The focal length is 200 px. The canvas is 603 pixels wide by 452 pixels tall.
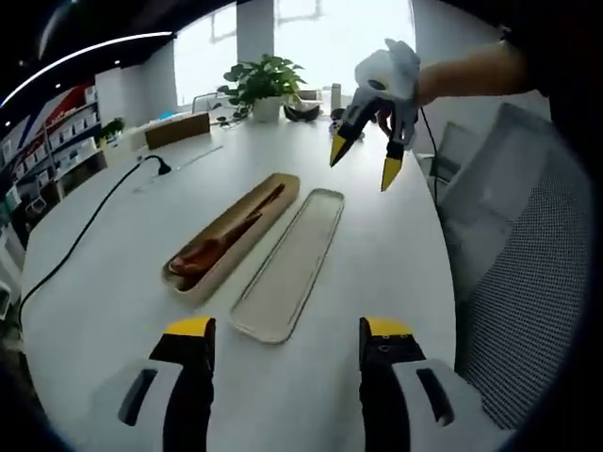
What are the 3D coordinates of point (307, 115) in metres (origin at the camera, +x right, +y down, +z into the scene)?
(0.067, -0.554, 0.866)

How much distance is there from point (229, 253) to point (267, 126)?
741mm

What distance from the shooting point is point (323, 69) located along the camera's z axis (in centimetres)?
186.9

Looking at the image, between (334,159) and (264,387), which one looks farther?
(334,159)

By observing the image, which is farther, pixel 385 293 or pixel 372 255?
pixel 372 255

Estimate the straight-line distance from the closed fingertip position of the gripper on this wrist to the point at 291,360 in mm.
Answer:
51

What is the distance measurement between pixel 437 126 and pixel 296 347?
95.85 inches

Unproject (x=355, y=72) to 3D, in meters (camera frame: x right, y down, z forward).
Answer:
(0.076, -0.191, 0.181)

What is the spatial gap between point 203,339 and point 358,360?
0.385ft

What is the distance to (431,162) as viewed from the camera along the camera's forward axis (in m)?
1.101

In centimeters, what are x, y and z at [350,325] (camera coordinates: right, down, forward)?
(4.8, 8.3, 15.2)

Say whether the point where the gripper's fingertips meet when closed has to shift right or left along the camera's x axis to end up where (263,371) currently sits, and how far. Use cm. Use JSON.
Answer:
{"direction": "left", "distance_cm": 2.0}

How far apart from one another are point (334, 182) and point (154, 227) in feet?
1.035

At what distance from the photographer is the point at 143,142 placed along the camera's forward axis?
10.637ft

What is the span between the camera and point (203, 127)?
29.08 inches

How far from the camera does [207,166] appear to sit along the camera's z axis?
16.81 inches

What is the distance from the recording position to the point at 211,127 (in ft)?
2.554

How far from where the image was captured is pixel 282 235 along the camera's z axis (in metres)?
0.239

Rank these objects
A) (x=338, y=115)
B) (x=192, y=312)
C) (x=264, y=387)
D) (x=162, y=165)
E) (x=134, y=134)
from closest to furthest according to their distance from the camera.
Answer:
(x=264, y=387) < (x=192, y=312) < (x=162, y=165) < (x=338, y=115) < (x=134, y=134)

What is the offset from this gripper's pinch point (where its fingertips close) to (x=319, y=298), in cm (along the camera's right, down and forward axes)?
(2.6, 1.4, 4.9)

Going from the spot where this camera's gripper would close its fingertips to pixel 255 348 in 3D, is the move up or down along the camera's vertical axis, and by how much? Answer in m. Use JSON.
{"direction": "down", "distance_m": 0.045}

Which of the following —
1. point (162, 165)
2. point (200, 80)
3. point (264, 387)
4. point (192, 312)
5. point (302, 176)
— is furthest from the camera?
point (200, 80)

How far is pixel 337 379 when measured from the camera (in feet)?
0.379

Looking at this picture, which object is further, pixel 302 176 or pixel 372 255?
pixel 302 176

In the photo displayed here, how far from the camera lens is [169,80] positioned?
2.742 metres

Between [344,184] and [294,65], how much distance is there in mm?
795

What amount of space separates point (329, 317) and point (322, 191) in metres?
0.209
